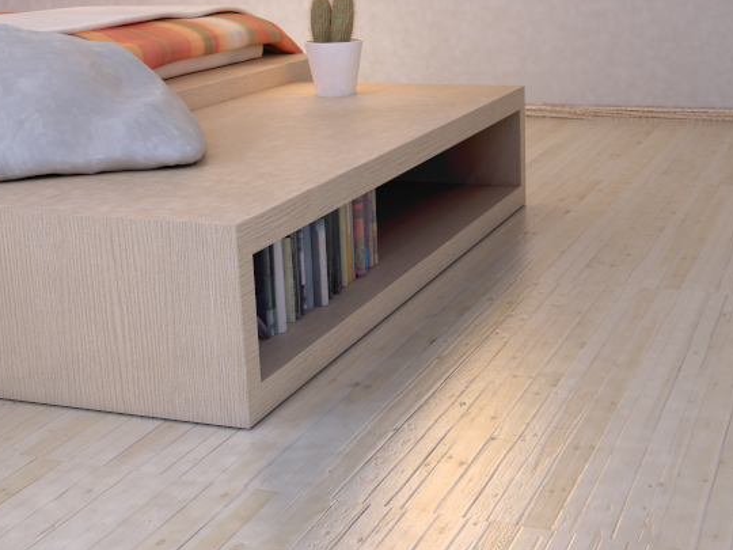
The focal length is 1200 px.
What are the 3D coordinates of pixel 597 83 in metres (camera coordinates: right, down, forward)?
(0.84, -0.70, 4.31)

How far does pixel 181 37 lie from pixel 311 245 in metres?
1.01

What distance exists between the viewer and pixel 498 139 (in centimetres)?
301

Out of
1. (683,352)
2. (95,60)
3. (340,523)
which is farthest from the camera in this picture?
(95,60)

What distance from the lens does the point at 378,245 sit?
2519 millimetres

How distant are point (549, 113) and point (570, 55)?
227 millimetres

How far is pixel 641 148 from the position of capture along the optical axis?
3753 mm

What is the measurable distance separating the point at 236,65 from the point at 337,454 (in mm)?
1735

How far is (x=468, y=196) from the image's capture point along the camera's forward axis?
2936mm

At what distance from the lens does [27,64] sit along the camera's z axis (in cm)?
217

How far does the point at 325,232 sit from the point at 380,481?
0.66 m

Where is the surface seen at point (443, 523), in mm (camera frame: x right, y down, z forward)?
(93, 299, 1460)

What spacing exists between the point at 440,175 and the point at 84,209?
1439mm

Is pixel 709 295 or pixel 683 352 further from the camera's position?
pixel 709 295

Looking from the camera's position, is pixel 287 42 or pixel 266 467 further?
pixel 287 42

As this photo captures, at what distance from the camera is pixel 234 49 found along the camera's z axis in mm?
3192

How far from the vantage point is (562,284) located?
7.82 feet

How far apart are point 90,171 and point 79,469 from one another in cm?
59

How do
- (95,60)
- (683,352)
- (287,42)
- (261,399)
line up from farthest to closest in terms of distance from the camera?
(287,42), (95,60), (683,352), (261,399)

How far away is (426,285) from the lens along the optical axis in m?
2.42

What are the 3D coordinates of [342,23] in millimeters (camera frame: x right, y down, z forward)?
(-57, -605, 2888)

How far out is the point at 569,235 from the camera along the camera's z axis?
9.02ft

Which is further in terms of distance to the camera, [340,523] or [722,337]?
[722,337]
